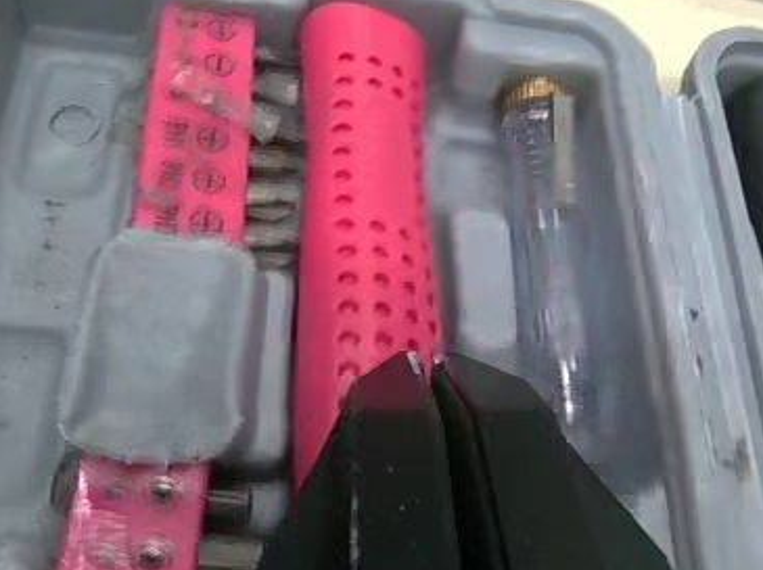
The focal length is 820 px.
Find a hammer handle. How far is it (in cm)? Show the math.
Pixel: (360, 205)
Edges: (298, 243), (434, 246)
Apparent span = √((434 − 298)² + (246 − 243)²) = 136 px
Physical span ≈ 2.1 cm
Depth = focal length × physical span ÷ apparent span = 820 × 2.1 ÷ 136 = 12.7 cm
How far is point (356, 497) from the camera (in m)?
0.07
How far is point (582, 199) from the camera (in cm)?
13.7
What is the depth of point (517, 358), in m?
0.12
